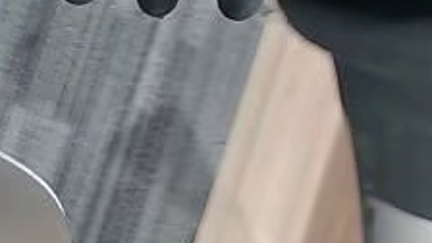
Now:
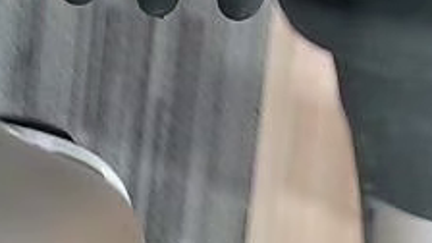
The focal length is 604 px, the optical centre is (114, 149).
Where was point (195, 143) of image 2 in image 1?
[165, 159]
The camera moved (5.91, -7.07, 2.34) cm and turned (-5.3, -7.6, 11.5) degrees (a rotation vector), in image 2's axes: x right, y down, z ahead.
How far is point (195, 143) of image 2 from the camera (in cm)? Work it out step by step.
Same point in image 1: (165, 159)
Lens distortion: small
Corrected for the turn = (165, 159) rotated by (5.3, 7.6, -11.5) degrees = (242, 84)
Parallax in y = 84 - 143 = -59 px
Pixels from centre = 84 - 149 = -65 px
Depth = (focal length × move down - pixels from centre × move ahead) / parallax = (604 × (-7.07) - (-65) × 2.34) / (-59) = (-4270.28 - (-152.1)) / (-59) = -4118.18 / (-59) = 69.8 cm
